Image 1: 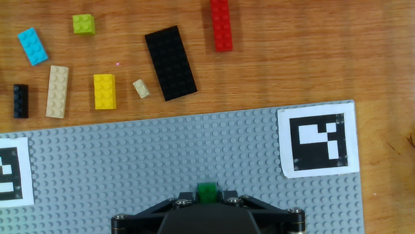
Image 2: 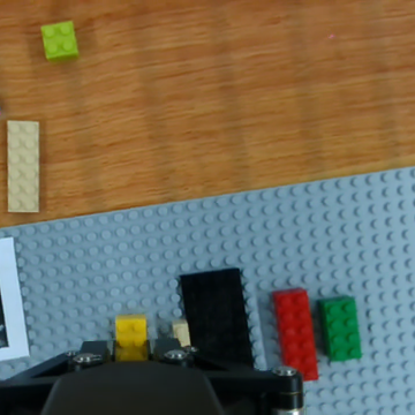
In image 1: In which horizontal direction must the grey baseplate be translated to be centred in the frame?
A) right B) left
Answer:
A) right
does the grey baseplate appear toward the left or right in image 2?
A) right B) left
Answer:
A) right
